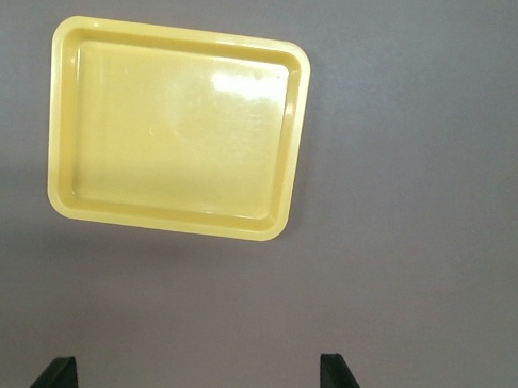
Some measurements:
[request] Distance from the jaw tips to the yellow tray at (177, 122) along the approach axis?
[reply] Around 0.419m to go.
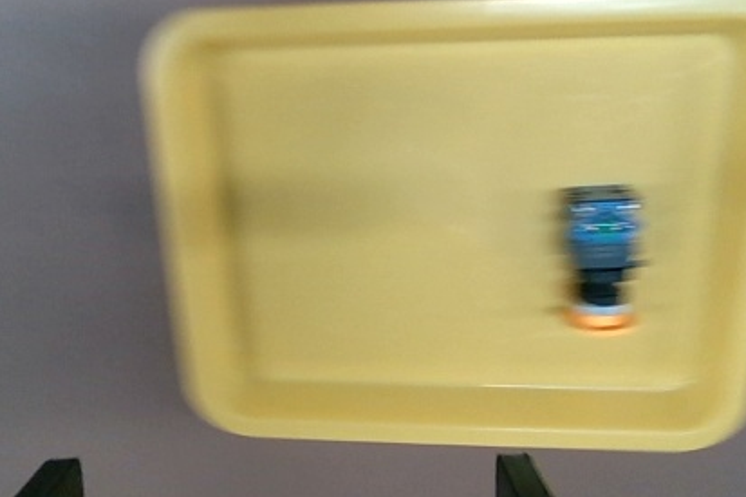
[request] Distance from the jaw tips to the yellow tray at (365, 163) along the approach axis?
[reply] Around 0.248m to go.
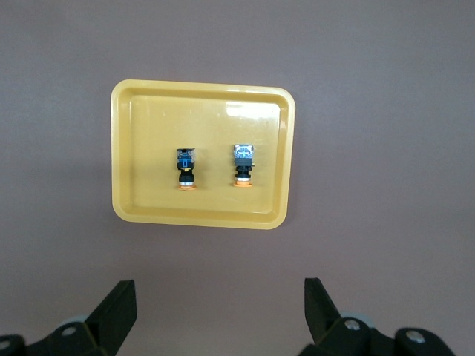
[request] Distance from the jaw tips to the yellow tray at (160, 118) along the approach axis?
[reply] Around 0.398m to go.
